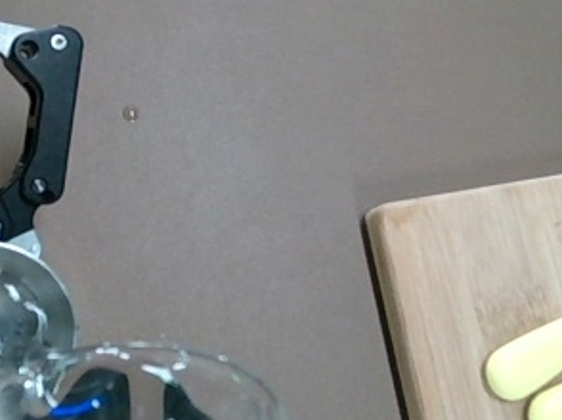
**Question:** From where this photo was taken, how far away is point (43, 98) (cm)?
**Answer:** Roughly 21 cm from the viewpoint.

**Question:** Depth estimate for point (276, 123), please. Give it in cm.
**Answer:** Estimated at 35 cm.

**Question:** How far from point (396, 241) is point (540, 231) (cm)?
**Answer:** Roughly 7 cm.

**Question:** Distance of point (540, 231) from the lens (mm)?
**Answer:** The depth is 357 mm.

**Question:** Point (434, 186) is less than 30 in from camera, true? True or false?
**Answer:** true

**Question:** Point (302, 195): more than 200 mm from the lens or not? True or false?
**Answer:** true

